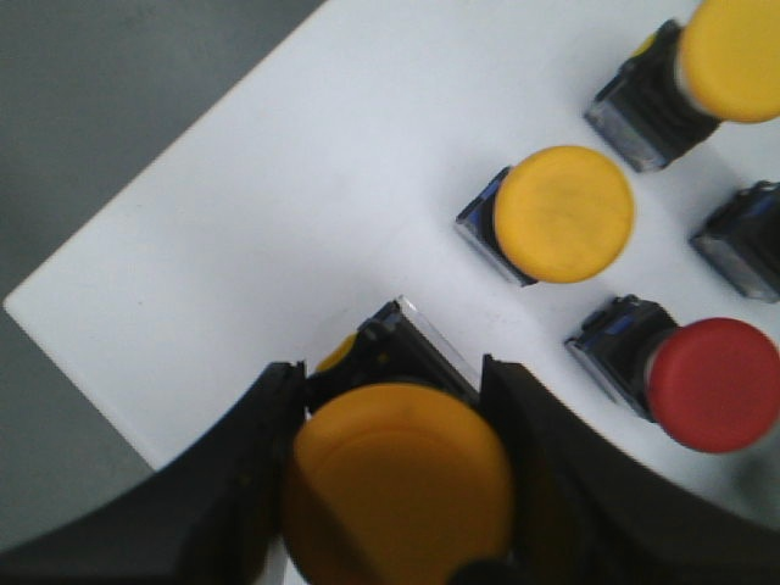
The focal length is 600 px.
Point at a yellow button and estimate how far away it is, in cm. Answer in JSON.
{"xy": [564, 204], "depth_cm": 16.3}
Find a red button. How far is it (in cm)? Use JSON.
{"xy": [713, 383], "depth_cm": 16.6}
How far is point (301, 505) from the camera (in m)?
0.093
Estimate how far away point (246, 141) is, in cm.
23.6
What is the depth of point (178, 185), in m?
0.236
